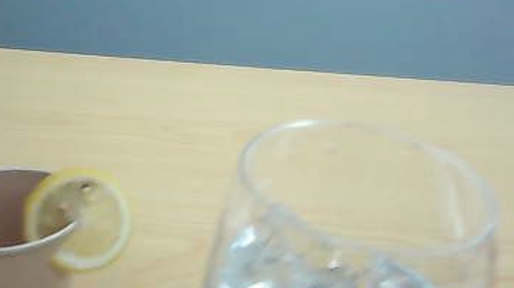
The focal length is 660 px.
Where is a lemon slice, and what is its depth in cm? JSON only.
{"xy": [83, 197], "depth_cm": 32.0}
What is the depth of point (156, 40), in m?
1.81
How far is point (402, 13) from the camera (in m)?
1.86
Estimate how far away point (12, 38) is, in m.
1.78
